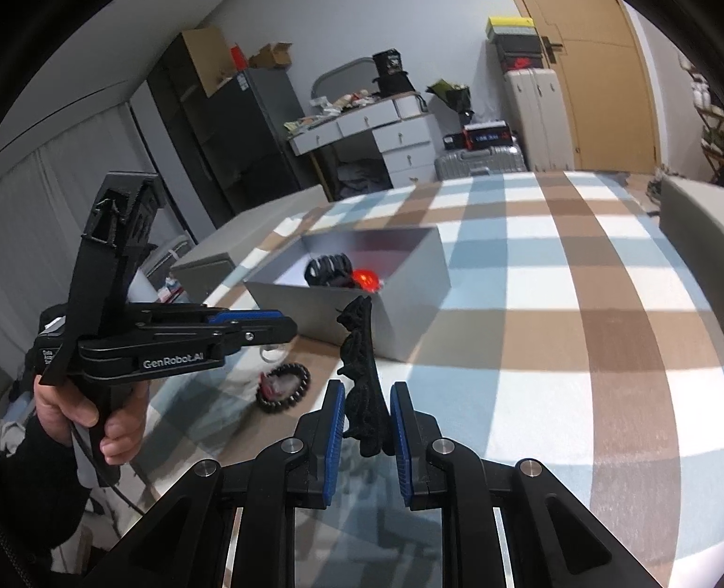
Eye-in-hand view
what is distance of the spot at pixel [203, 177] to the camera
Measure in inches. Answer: about 93.0 in
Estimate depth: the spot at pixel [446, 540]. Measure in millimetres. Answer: about 44 mm
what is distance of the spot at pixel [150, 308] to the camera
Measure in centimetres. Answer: about 17.5 cm
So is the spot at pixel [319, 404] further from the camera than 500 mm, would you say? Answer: no
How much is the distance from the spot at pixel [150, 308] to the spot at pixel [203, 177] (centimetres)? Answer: about 284.4 cm
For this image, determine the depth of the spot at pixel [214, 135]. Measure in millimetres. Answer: about 1964 mm
